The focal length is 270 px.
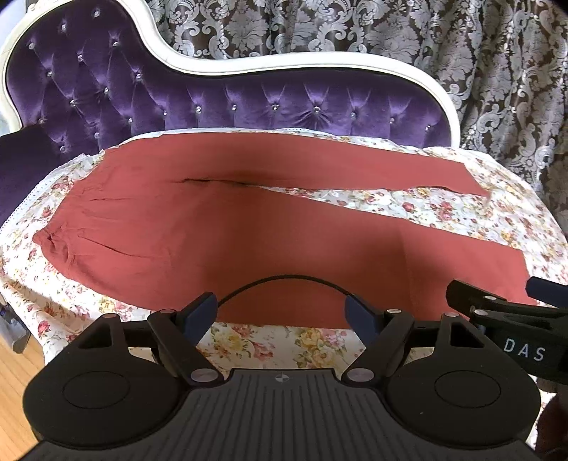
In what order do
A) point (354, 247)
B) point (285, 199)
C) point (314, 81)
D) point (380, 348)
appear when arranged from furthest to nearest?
point (314, 81) > point (285, 199) > point (354, 247) > point (380, 348)

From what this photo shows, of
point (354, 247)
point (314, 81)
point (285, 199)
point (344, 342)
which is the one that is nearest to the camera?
point (344, 342)

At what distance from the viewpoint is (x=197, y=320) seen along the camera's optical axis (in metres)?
0.11

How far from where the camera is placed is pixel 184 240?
329 mm

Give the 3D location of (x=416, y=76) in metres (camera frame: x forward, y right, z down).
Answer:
(0.495, 0.329, -0.392)

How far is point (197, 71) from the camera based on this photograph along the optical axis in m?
0.54

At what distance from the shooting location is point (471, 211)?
0.40 meters

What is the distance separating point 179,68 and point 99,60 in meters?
0.23

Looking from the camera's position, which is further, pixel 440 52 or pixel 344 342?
pixel 440 52

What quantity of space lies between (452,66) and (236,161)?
598 millimetres

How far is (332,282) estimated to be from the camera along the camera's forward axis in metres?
0.30

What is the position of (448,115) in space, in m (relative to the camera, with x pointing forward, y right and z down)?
(0.542, 0.442, -0.323)

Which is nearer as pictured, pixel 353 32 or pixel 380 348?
pixel 380 348

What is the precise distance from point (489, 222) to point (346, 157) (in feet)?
1.02

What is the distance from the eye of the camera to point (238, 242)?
33.4 cm

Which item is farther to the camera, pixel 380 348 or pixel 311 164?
pixel 311 164

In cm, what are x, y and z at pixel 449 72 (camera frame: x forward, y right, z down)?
(47.7, 43.4, -42.6)

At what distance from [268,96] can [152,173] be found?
31.9 cm

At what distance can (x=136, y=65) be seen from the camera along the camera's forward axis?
0.49 m

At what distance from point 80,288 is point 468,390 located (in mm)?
397

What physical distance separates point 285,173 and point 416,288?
11.01 inches

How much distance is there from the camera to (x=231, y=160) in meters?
0.45

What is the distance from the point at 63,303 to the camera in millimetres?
265
